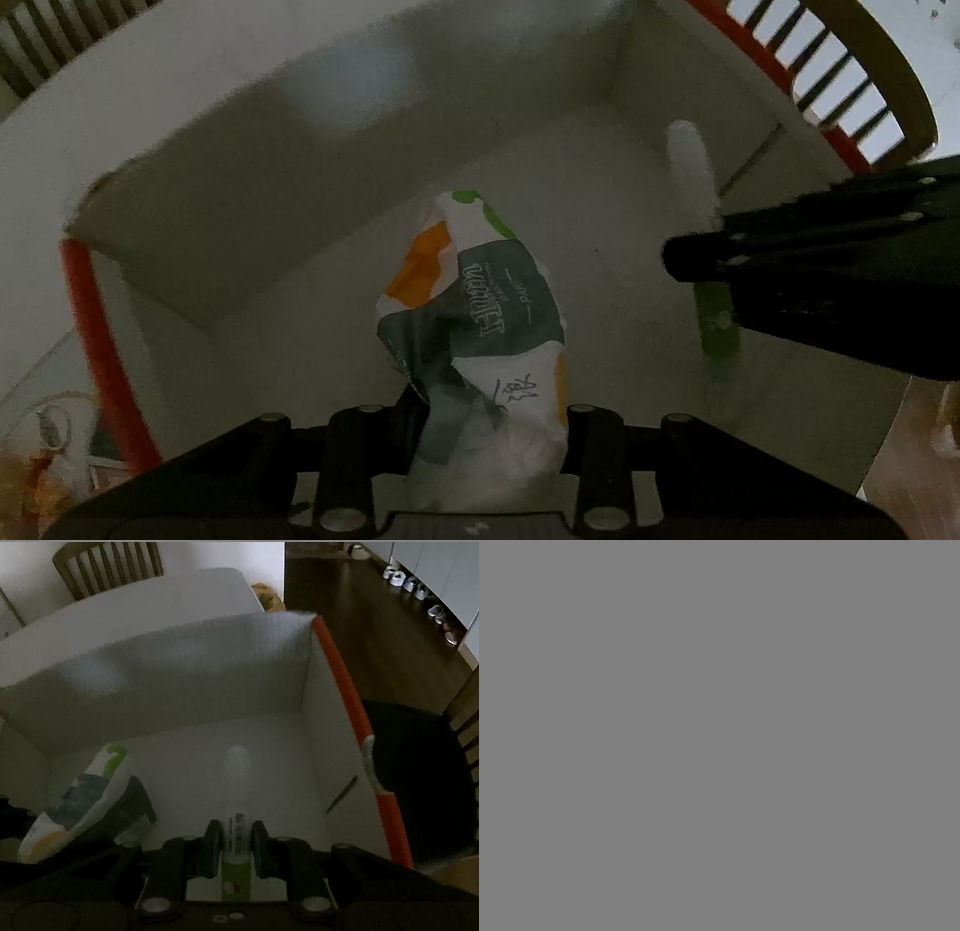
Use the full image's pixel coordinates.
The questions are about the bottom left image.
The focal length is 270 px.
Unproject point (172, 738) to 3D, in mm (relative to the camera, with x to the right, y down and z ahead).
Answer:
(-62, 1, 247)

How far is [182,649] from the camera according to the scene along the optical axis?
176 millimetres

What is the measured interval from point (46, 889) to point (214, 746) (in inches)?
7.69

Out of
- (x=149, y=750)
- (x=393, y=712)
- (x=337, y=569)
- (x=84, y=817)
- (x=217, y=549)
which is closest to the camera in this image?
(x=84, y=817)

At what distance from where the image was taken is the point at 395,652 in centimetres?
133.3

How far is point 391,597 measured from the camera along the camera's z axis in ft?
5.326

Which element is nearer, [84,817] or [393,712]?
[84,817]

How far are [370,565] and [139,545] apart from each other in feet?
6.810

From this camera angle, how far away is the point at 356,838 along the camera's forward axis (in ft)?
0.459

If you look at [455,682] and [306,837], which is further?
[455,682]

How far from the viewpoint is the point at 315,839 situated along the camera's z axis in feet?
0.637

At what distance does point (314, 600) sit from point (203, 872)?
6.034ft

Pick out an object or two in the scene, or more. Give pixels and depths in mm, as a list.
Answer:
- bag (93, 791): 145 mm
- white table (133, 598): 391 mm

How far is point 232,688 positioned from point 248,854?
13.1 centimetres

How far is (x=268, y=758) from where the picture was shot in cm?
23.1

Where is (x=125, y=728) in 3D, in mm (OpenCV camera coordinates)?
(-106, -9, 238)

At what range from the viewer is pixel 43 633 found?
1.272 feet

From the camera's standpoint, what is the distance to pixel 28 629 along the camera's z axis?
415mm
